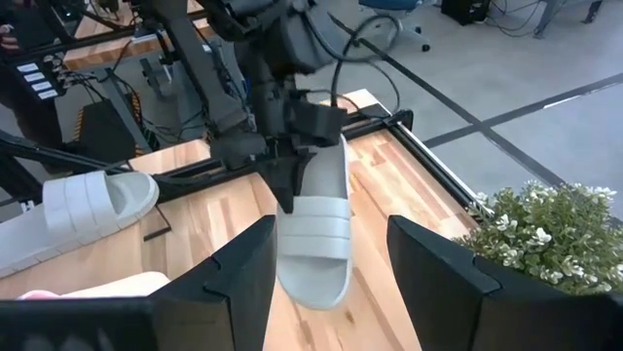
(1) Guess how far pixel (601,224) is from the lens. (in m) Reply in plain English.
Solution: That's 0.32 meters.
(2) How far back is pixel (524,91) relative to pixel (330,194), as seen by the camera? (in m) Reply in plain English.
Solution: It's 1.86 meters farther away.
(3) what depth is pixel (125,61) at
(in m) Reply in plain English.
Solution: Close to 1.41 meters.
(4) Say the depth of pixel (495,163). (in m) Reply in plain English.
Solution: It's 1.78 meters away.
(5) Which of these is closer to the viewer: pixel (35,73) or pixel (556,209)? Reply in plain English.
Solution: I'd say pixel (556,209).
